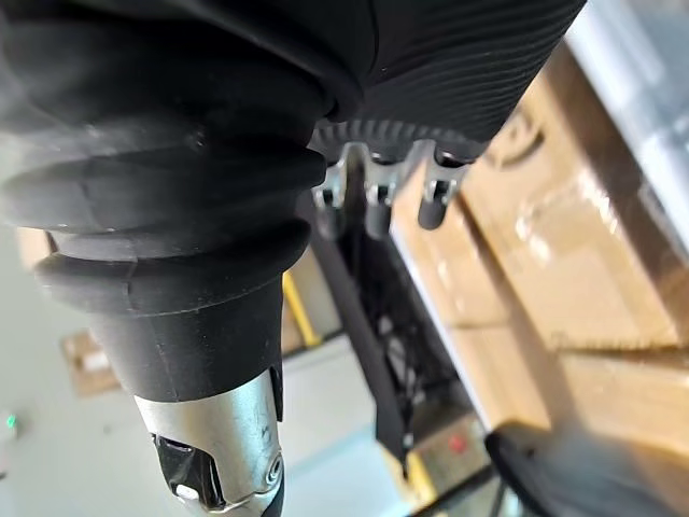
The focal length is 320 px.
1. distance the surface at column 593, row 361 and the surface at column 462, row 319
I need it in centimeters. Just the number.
18.5
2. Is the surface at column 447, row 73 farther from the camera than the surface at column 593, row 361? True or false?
False.
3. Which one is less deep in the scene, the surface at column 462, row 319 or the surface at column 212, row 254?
surface at column 212, row 254
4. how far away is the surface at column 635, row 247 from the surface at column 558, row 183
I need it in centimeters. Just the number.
7.9
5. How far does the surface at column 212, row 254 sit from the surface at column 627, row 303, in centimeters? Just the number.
34.2
